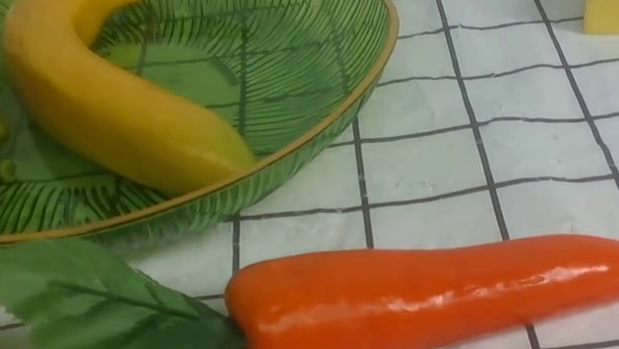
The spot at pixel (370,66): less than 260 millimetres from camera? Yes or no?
no
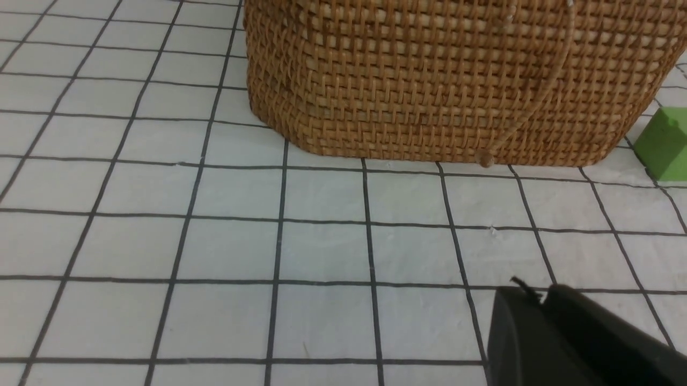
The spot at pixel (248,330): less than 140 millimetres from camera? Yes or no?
no
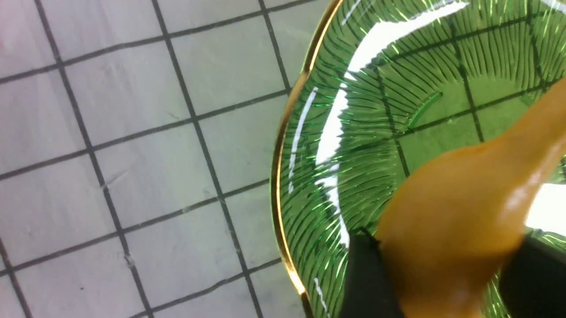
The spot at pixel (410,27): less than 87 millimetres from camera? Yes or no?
no
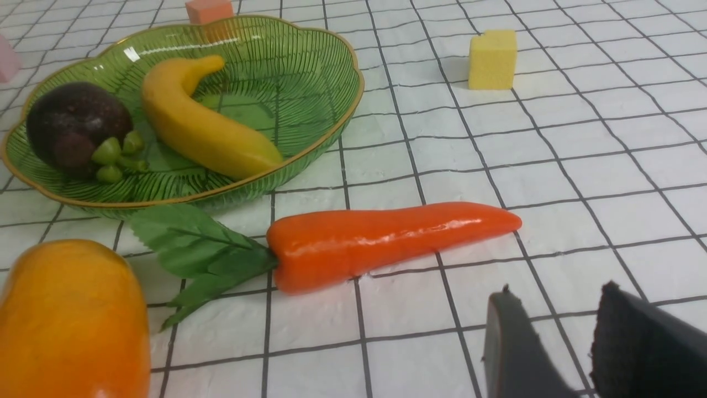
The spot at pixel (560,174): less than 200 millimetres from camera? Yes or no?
no
